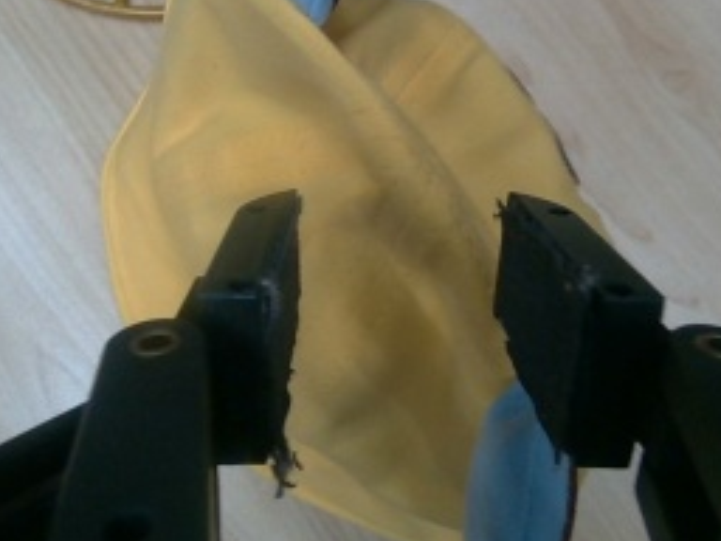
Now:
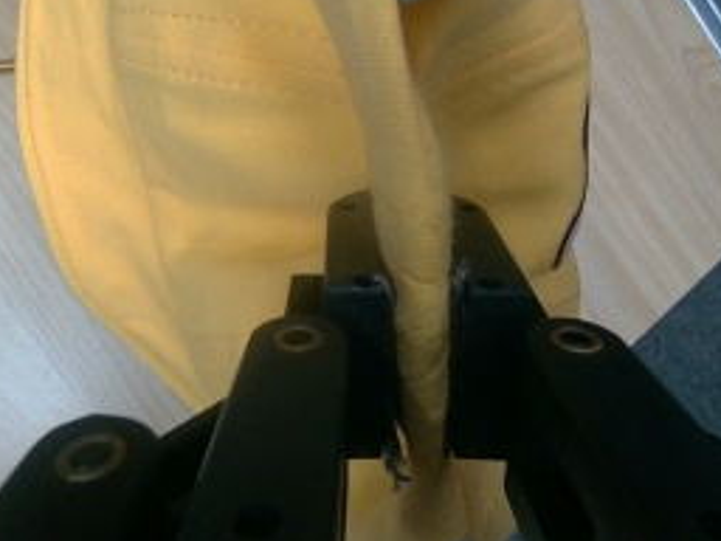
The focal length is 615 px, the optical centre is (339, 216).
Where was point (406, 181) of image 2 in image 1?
moved
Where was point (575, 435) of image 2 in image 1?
on the gripper
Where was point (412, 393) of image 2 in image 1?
moved
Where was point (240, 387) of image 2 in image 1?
on the gripper
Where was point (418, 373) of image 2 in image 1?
moved
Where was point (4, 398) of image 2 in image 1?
hidden
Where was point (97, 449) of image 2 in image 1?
on the gripper
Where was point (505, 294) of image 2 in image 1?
on the gripper
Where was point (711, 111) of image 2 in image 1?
out of view
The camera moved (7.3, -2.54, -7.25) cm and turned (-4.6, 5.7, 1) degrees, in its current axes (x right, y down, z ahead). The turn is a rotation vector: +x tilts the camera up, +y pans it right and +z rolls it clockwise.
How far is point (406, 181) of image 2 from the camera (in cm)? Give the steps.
Match in image 1: it moved, so can't triangulate
Depth ≈ 8.1 cm
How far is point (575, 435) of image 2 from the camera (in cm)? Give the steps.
Match in image 1: it moves with the camera, so can't triangulate
Depth ≈ 5.9 cm
